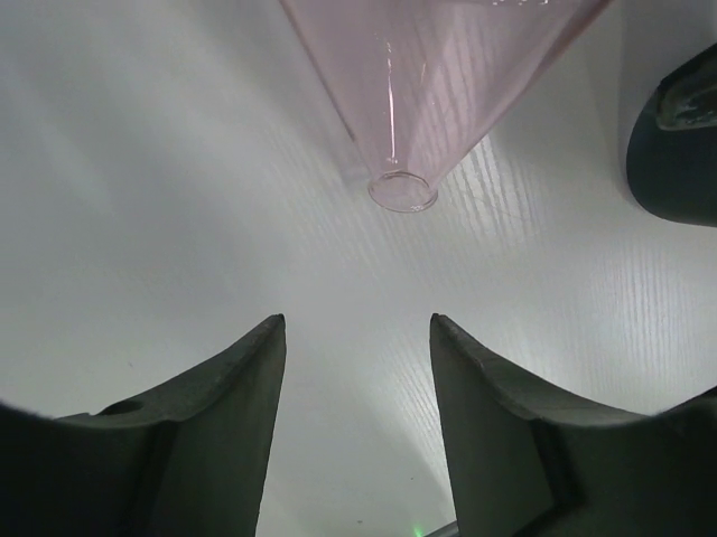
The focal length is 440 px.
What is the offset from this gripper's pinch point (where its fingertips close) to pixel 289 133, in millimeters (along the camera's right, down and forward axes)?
(-31, -79, 45)

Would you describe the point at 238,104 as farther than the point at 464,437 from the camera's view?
Yes

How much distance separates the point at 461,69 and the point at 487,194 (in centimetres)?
6.3

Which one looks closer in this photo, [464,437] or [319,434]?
[464,437]

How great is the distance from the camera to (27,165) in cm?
17.6

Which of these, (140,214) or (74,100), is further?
(140,214)

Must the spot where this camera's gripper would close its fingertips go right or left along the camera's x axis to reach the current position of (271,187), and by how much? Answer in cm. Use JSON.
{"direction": "left", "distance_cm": 4.0}

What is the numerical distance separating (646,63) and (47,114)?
0.277m

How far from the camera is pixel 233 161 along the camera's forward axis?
194 mm

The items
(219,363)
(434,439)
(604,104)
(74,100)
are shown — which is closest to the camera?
(219,363)

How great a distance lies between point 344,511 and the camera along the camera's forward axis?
0.302 m

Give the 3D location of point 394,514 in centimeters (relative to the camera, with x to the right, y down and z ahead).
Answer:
(2.4, 17.5, 31.5)

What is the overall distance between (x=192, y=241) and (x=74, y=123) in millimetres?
65

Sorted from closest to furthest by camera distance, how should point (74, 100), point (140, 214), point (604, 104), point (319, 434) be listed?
point (74, 100), point (140, 214), point (604, 104), point (319, 434)

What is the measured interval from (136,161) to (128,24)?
0.170 feet

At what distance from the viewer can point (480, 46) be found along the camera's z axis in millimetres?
197

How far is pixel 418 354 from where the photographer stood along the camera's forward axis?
0.855 ft

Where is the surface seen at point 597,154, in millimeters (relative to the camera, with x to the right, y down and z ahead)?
(127, -64, 235)

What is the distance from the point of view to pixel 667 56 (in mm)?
222

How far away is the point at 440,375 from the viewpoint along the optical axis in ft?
0.434

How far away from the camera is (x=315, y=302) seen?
0.758 ft

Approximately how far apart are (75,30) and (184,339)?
139 millimetres

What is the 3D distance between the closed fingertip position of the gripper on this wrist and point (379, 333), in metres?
0.101

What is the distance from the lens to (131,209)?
192mm

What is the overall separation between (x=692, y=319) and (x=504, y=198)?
0.189 meters

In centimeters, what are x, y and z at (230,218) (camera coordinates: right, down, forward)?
(-6.1, -2.5, 20.3)

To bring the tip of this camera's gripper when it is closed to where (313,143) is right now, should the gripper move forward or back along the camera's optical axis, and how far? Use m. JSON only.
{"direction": "forward", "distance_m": 0.049}
